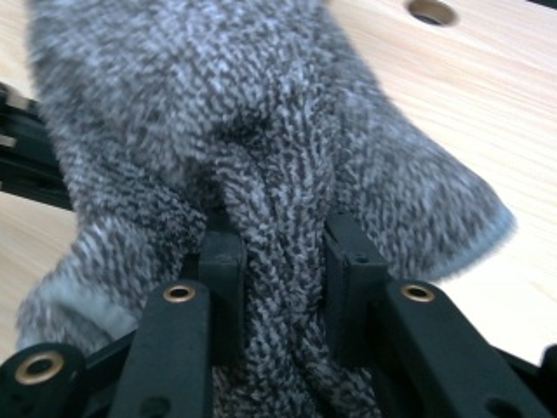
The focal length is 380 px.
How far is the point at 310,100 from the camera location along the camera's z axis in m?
0.085

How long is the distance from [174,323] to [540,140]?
1.063 ft

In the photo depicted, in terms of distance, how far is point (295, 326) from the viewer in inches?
3.32

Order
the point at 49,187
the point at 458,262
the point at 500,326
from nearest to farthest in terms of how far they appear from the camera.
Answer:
the point at 458,262 < the point at 49,187 < the point at 500,326

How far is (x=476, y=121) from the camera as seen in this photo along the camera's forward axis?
29.8 centimetres

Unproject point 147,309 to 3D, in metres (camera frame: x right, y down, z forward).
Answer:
(-0.023, 0.017, 0.064)

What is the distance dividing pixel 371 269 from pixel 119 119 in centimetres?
6.4

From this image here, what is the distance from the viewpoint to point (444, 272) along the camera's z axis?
0.366ft

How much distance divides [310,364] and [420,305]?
29 millimetres

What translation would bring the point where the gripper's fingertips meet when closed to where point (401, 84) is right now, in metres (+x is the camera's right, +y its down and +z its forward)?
(0.098, -0.107, 0.197)

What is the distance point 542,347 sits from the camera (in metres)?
0.207

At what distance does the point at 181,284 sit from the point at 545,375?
6.1 centimetres

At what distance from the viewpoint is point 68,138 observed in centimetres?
9.0

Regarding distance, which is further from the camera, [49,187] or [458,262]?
[49,187]

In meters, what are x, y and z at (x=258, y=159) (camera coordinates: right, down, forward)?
(-0.005, -0.011, 0.084)

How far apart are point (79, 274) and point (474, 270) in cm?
21.2

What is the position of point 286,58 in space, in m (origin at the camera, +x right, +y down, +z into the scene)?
(0.002, -0.034, 0.085)

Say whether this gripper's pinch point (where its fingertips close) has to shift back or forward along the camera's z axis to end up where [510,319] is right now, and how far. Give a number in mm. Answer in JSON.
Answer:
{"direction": "forward", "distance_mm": 100}

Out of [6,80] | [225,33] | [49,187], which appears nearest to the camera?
[225,33]

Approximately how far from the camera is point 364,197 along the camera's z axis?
10.2cm

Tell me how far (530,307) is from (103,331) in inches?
8.82

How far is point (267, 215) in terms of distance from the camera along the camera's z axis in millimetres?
82

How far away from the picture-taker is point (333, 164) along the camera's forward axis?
9.0 centimetres

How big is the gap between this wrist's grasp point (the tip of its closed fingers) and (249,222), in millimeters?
31

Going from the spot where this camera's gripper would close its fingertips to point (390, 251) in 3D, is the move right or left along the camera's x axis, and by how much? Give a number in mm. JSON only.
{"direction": "right", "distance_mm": 33}

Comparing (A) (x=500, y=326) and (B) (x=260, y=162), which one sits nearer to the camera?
(B) (x=260, y=162)

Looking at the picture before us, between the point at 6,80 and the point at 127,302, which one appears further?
the point at 6,80
